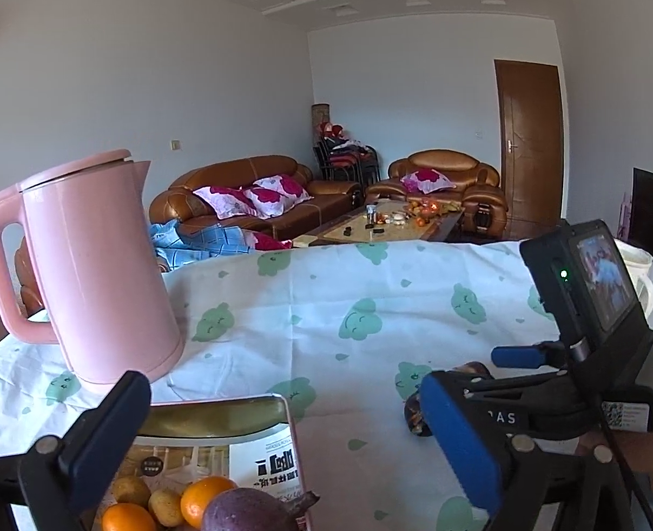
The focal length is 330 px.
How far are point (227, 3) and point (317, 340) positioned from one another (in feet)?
13.019

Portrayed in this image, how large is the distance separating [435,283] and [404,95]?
4.224 meters

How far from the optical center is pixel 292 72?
12.777 ft

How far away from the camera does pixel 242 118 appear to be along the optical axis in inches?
127.29

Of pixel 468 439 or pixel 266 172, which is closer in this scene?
pixel 468 439

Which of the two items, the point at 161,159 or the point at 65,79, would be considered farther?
the point at 161,159

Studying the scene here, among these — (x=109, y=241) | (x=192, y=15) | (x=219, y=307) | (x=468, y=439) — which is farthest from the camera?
(x=192, y=15)

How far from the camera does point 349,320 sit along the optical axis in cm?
38.3

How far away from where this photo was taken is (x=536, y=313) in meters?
0.375

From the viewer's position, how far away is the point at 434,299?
0.407 metres

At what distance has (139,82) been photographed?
82.95 inches

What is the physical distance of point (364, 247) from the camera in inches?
17.50

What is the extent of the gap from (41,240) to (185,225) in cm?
206.8

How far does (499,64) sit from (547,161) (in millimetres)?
1347

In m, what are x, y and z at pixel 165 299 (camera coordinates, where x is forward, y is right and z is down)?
(0.320, -0.169, 0.036)

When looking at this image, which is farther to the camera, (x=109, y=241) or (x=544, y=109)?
(x=544, y=109)

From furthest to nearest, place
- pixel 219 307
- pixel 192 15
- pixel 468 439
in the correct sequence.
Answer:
1. pixel 192 15
2. pixel 219 307
3. pixel 468 439

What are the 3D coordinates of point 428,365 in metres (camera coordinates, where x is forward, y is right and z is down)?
(0.304, 0.102, 0.096)

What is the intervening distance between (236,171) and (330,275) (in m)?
2.778

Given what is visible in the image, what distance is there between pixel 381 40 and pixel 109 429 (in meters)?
4.839

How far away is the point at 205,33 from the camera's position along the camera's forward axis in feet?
8.474

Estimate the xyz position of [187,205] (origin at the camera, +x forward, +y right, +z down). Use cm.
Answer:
(231.0, -103.6, -45.9)

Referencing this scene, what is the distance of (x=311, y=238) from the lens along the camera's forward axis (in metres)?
1.818
